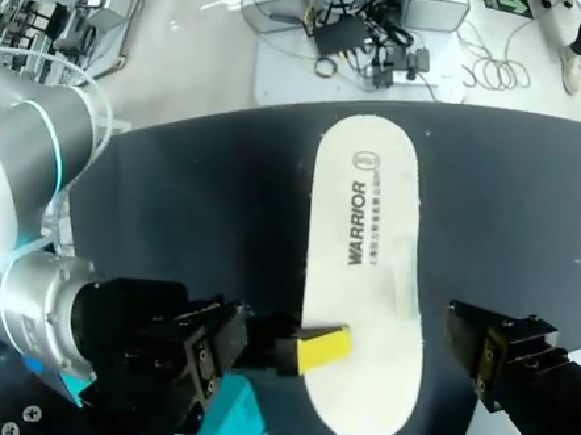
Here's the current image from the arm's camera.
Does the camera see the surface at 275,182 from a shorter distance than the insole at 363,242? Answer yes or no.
No
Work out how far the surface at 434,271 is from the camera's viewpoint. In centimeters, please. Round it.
30 centimeters
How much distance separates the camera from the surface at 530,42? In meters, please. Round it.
0.72 meters
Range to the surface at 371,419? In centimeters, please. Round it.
16 centimeters
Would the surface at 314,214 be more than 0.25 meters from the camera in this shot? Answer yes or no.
No
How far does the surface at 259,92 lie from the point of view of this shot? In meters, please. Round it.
1.00 meters
